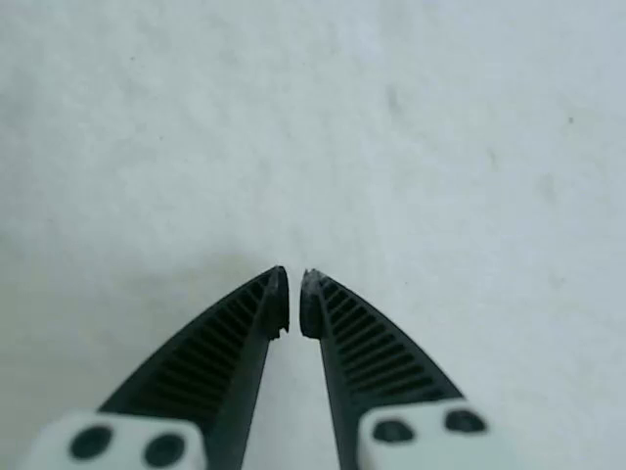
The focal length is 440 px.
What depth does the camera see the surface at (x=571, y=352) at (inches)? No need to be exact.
7 in.
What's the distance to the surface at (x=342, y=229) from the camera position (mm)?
176 mm.
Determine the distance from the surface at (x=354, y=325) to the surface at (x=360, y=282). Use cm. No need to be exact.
7 cm.
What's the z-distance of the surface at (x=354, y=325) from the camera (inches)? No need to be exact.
4 in.
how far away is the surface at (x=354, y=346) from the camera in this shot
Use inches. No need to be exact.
4 in.
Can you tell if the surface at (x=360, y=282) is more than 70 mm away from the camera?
Yes.
